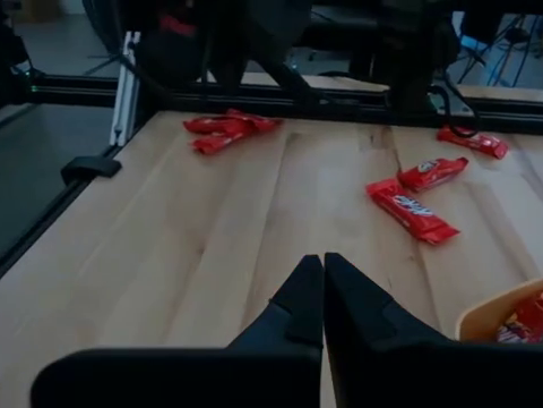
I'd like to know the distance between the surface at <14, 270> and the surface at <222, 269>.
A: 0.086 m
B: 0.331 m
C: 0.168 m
C
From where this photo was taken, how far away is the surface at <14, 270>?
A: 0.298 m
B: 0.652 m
A
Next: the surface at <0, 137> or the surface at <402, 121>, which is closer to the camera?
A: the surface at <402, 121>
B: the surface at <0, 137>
A
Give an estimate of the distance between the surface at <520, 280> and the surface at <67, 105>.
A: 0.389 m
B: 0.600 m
B
